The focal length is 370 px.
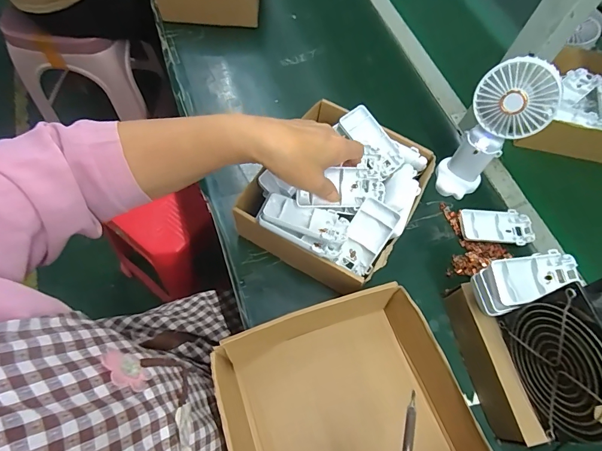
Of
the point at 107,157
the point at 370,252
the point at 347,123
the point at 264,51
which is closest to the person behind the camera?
the point at 107,157

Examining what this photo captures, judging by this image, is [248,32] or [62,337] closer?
[62,337]

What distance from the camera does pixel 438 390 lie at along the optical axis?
1.194 feet

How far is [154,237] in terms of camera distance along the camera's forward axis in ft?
2.56

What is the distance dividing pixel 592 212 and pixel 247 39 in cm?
66.3

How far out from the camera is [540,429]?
353mm

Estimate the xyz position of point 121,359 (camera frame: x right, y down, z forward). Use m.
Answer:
(-0.135, 0.100, 0.274)

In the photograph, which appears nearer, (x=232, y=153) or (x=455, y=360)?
(x=232, y=153)

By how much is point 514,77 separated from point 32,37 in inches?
46.22

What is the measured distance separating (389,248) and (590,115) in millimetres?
439

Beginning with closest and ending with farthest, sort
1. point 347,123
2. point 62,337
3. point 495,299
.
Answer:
point 62,337 < point 495,299 < point 347,123

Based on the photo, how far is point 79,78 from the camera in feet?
3.59

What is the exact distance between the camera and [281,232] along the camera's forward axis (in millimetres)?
392

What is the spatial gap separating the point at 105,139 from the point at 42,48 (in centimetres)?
95.7

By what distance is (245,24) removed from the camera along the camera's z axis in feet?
2.15

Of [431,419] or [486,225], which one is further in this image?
[486,225]

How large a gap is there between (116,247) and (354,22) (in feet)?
2.98

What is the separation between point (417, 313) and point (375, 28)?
53.3cm

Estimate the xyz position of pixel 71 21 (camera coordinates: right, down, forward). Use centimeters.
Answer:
(-59.5, -53.0, 94.7)

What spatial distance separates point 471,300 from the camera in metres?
0.41

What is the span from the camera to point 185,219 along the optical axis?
0.80 m

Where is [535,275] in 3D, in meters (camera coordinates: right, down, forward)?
(0.243, 0.052, 0.377)

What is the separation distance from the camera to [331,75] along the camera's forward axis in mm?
643
